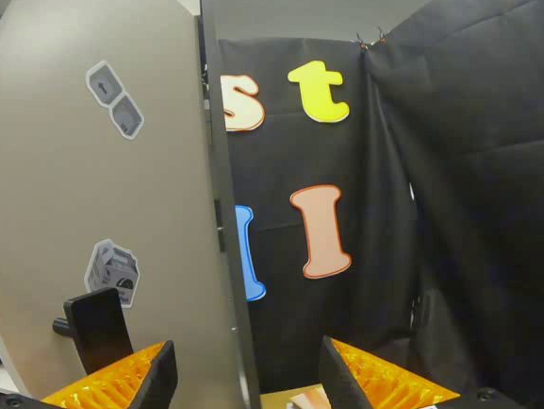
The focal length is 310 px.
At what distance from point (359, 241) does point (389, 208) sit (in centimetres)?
15.8

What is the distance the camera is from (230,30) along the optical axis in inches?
36.24

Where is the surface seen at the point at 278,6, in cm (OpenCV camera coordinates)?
(4.9, -90.1, 96.3)

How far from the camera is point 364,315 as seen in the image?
89.3cm

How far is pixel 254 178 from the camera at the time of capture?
82.5 cm

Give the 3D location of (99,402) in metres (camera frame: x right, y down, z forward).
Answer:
(-0.059, 0.079, 0.071)

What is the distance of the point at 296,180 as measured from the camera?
0.862m

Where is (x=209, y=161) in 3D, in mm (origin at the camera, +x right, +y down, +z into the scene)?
(-64, -52, 306)

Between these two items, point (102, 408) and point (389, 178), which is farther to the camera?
point (389, 178)

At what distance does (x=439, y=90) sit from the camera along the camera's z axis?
675mm

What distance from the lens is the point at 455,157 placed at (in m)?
0.677

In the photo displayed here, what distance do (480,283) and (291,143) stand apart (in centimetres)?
70.1

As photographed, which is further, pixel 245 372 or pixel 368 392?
pixel 245 372

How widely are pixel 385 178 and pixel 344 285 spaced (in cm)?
40.8

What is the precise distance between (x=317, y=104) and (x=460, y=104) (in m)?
0.451

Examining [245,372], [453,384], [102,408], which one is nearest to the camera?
[102,408]

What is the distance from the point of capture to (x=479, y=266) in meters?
0.641

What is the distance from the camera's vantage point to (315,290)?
2.778ft

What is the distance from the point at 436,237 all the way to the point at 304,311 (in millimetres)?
469

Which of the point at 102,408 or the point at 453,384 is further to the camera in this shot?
the point at 453,384

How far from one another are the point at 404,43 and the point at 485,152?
0.480m

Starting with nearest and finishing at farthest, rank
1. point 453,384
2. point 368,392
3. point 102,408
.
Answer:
point 102,408 < point 368,392 < point 453,384

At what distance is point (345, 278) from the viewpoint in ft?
2.883
